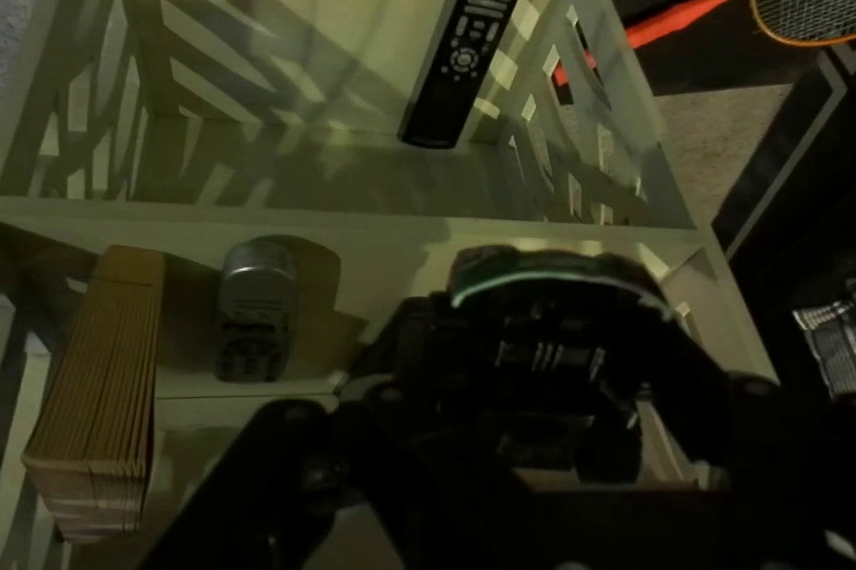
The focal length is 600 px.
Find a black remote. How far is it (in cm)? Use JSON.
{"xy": [466, 62], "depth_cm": 59.0}
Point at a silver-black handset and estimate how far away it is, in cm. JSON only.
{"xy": [257, 310], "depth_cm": 32.2}
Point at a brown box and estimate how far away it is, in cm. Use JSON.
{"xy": [97, 391], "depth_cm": 25.9}
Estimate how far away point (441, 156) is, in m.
0.69
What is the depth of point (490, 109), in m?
0.67
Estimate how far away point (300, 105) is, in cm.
64.5
